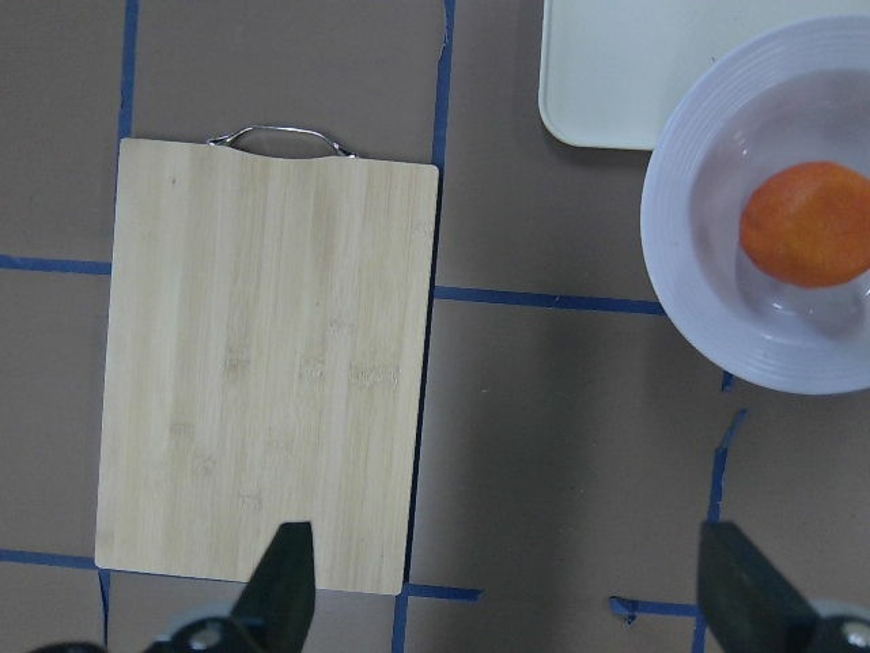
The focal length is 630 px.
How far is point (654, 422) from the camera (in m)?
0.489
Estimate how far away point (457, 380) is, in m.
0.492
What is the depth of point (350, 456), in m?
0.486
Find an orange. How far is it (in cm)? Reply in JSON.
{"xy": [805, 221], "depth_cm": 35.7}
